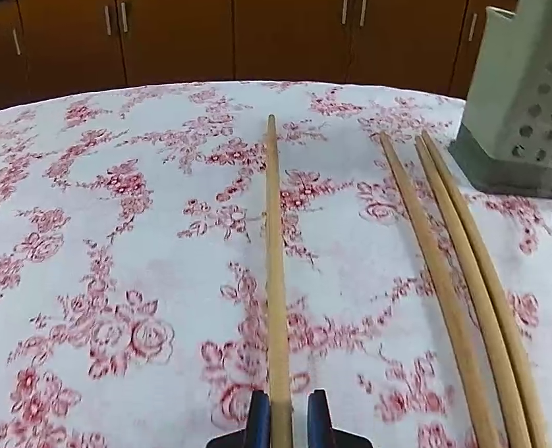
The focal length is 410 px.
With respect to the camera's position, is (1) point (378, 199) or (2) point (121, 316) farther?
(1) point (378, 199)

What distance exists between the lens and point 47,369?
129mm

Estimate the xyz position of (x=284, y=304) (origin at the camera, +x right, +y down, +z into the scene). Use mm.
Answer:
(3, 31, 156)

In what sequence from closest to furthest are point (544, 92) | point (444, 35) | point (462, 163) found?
point (544, 92)
point (462, 163)
point (444, 35)

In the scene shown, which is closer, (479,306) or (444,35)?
(479,306)

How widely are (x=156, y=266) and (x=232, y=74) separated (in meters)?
1.285

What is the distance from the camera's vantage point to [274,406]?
12.2cm

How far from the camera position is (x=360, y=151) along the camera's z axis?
9.74 inches

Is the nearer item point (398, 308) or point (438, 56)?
point (398, 308)

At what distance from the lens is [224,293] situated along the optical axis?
16.0 cm

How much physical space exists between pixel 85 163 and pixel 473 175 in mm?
242

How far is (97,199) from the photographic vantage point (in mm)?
210

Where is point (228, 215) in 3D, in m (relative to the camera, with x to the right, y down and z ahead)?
(-0.023, -0.004, 0.197)

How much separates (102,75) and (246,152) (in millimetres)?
1315

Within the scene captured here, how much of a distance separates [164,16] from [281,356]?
1331mm

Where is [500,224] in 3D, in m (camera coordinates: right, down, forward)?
(0.125, -0.005, 0.203)

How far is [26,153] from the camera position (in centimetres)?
25.8

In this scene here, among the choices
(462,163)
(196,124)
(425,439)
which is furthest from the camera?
(196,124)

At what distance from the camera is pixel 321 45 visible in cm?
126.4

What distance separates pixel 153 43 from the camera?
4.068ft

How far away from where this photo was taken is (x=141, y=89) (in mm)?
320
